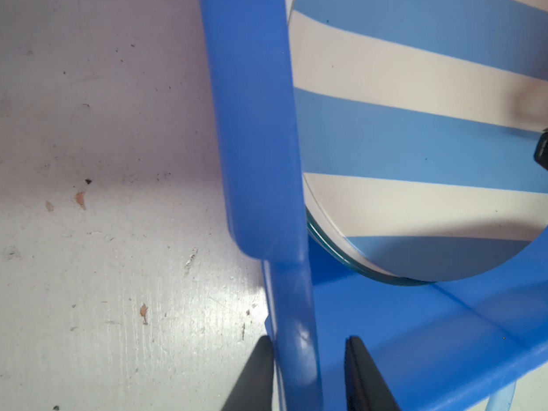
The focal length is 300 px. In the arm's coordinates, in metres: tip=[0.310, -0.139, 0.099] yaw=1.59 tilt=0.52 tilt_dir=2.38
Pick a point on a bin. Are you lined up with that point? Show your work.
Bin: at (453, 337)
Going straight down, the gripper lands at: (307, 358)
Offset right in the image ≈ 0.080 m
Offset up in the image ≈ -0.020 m (as if seen from straight overhead; perspective puts the point's pixel above the landing spot)
Image right, in the arm's axes = (cos(yaw), sin(yaw)) = (cos(1.59), sin(1.59)) = (-0.019, 1.000)
Image up, in the arm's axes = (-sin(yaw), cos(yaw)) = (-1.000, -0.019)
Move = offset right · image right + offset up · image up = 0.080 · (-0.019, 1.000) + (-0.020) · (-1.000, -0.019) = (0.018, 0.080) m
Target = tip + move = (0.310, -0.139) + (0.018, 0.080) = (0.328, -0.059) m
Length of the move = √(0.018² + 0.080²) = 0.082 m
Lined up (within 0.02 m)? 0.082 ≥ 0.02, so no
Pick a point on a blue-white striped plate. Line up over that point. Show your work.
Blue-white striped plate: at (447, 29)
Going straight down, the gripper lands at: (307, 358)
Offset right in the image ≈ 0.091 m
Offset up in the image ≈ 0.119 m
Image right, in the arm's axes = (cos(yaw), sin(yaw)) = (cos(1.59), sin(1.59)) = (-0.019, 1.000)
Image up, in the arm's axes = (-sin(yaw), cos(yaw)) = (-1.000, -0.019)
Move = offset right · image right + offset up · image up = 0.091 · (-0.019, 1.000) + 0.119 · (-1.000, -0.019) = (-0.121, 0.089) m
Target = tip + move = (0.310, -0.139) + (-0.121, 0.089) = (0.189, -0.050) m
Length of the move = √((-0.121)² + 0.089²) = 0.150 m
Lined up already (within 0.02 m)? 0.150 ≥ 0.02, so no
